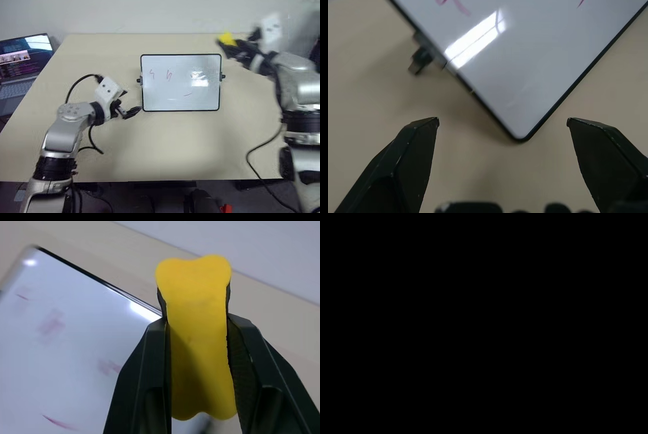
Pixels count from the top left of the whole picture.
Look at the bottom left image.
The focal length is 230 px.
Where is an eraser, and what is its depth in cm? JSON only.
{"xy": [197, 355], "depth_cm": 8.8}
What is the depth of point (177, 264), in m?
0.098
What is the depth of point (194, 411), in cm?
9.0
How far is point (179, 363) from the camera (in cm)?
8.8
